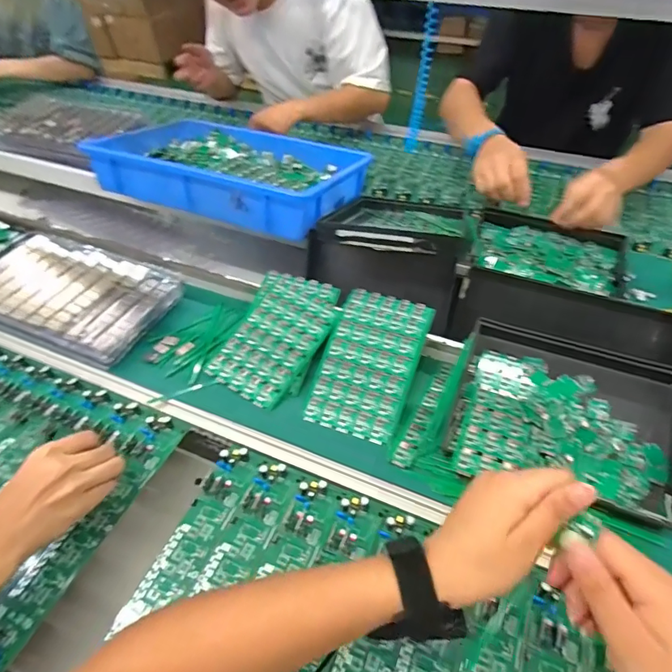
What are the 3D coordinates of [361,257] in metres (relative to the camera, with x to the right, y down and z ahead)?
(0.035, -0.108, 0.623)

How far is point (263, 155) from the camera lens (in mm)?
930

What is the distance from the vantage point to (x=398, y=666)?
0.38 metres

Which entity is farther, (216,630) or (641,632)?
(216,630)

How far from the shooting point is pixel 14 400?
0.55 m

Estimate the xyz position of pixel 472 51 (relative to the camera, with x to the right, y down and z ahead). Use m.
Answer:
(0.300, -0.627, 1.000)

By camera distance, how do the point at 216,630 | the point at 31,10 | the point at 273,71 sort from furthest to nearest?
1. the point at 31,10
2. the point at 273,71
3. the point at 216,630

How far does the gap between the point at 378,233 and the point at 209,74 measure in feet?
2.44

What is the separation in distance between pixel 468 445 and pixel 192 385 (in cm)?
34.1

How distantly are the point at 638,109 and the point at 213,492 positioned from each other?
110.2cm

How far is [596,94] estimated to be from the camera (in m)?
0.97

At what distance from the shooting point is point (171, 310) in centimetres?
65.1

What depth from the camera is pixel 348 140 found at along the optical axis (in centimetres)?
109.1

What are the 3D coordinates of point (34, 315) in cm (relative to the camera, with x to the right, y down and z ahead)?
(-39.7, -2.7, 59.7)

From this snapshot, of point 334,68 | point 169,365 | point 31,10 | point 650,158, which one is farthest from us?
point 31,10

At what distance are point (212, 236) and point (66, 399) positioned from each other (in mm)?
507

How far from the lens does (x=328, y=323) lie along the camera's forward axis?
1.955 ft

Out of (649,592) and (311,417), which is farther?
(311,417)

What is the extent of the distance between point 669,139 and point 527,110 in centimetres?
33.2

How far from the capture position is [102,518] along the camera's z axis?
18.36 inches

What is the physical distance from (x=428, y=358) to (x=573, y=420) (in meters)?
0.18

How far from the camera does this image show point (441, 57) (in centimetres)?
102.7

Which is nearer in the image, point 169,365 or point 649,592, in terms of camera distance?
point 649,592
